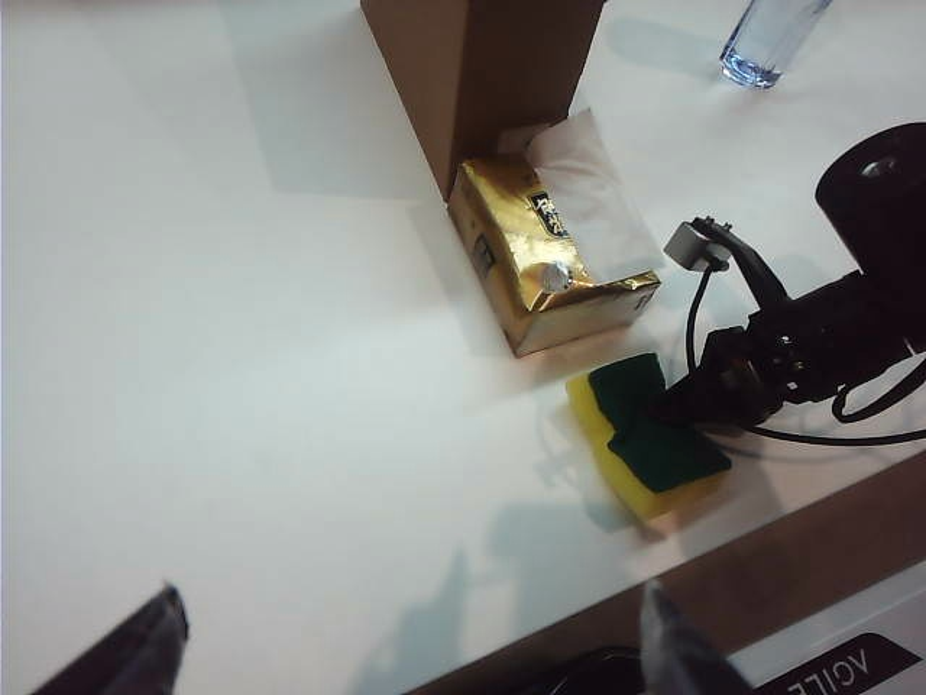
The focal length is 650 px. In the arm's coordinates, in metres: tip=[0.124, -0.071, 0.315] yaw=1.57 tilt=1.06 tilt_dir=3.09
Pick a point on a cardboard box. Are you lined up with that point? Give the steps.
Cardboard box: at (470, 74)
Going straight down, the gripper lands: below the picture
Error right in the picture ~ 0.017 m
Error up in the picture ~ 0.347 m
Picture right, in the arm's axes = (cos(yaw), sin(yaw)) = (cos(1.57), sin(1.57)) = (0.001, 1.000)
Picture up, in the arm's axes = (-sin(yaw), cos(yaw)) = (-1.000, 0.001)
Move = error right * picture right + error up * picture up = 0.017 * (0.001, 1.000) + 0.347 * (-1.000, 0.001) = (-0.347, 0.017) m
Target = tip + move = (0.124, -0.071) + (-0.347, 0.017) = (-0.223, -0.054) m
Length of the move = sqrt((-0.347)**2 + 0.017**2) = 0.347 m
Lined up (within 0.02 m)? 0.347 >= 0.02, so no
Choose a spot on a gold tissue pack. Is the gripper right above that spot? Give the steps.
Gold tissue pack: at (549, 259)
Going straight down, the gripper lands: below the picture
Error right in the picture ~ 0.078 m
Error up in the picture ~ 0.259 m
Picture right, in the arm's axes = (cos(yaw), sin(yaw)) = (cos(1.57), sin(1.57)) = (0.001, 1.000)
Picture up, in the arm's axes = (-sin(yaw), cos(yaw)) = (-1.000, 0.001)
Move = error right * picture right + error up * picture up = 0.078 * (0.001, 1.000) + 0.259 * (-1.000, 0.001) = (-0.259, 0.078) m
Target = tip + move = (0.124, -0.071) + (-0.259, 0.078) = (-0.135, 0.007) m
Length of the move = sqrt((-0.259)**2 + 0.078**2) = 0.270 m
Lined up (within 0.02 m)? 0.270 >= 0.02, so no
